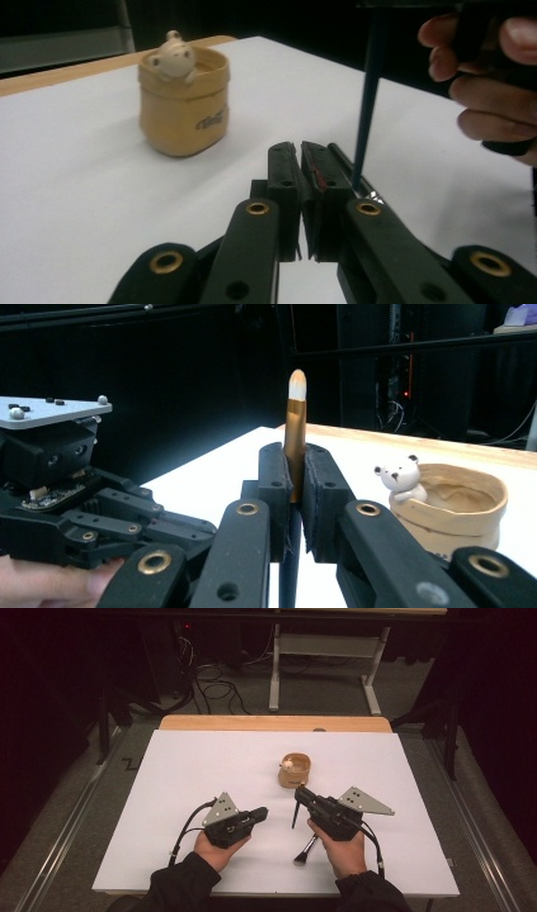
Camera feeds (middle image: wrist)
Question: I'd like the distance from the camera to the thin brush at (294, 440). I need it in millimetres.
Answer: Approximately 102 millimetres.

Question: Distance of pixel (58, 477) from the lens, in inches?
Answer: It's 6.7 inches away.

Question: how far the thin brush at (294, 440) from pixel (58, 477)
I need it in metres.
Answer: Roughly 0.158 metres in a straight line.

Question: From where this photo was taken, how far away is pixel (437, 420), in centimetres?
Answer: 165.8 centimetres, roughly.

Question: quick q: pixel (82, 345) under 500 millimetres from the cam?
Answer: nope

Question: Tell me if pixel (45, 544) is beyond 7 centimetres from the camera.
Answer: yep

